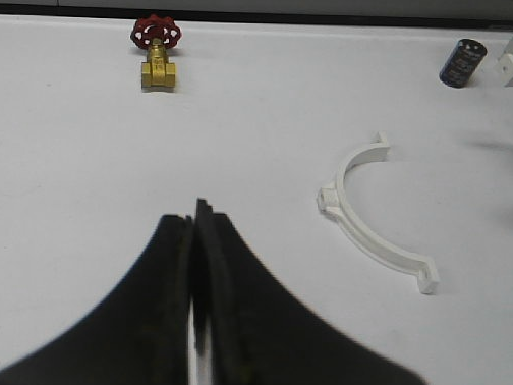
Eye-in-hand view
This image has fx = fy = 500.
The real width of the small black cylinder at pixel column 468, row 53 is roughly 2.8 cm.
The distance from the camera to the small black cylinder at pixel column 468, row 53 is 51.7 cm.
